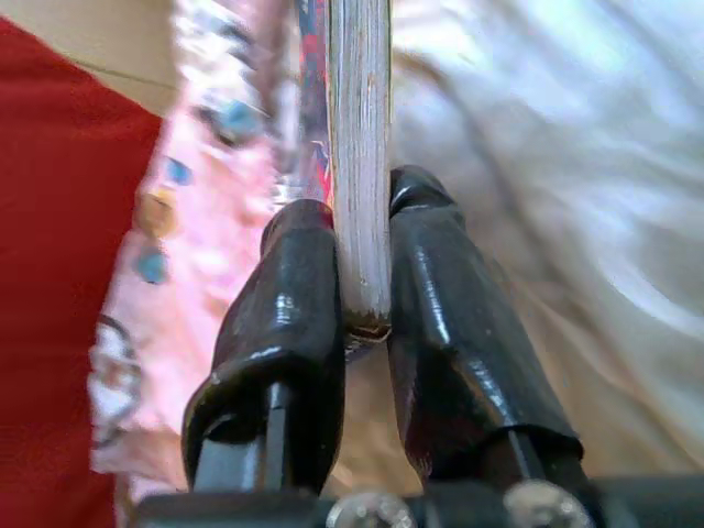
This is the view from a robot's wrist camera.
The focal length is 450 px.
1. Measure the straight-line distance from the spot at pixel (389, 338) to the spot at pixel (567, 166).
A. 86 mm
B. 43 mm
A. 86 mm
2. Depth estimate for the spot at pixel (354, 268), please.
A. 124 mm
B. 42 mm
C. 213 mm
D. 72 mm
D. 72 mm
3. Tell me by how much the spot at pixel (450, 150) is farther from the camera than the spot at pixel (680, 154).
A. 33 mm
B. 61 mm
B. 61 mm
